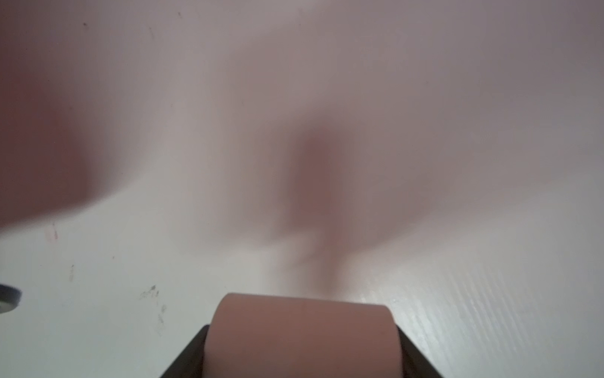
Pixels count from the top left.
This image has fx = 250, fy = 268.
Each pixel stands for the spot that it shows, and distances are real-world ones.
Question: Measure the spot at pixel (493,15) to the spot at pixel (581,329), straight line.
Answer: 15.7 cm.

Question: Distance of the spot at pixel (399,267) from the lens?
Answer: 13.9 cm.

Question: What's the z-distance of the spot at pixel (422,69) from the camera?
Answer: 13.9 cm.

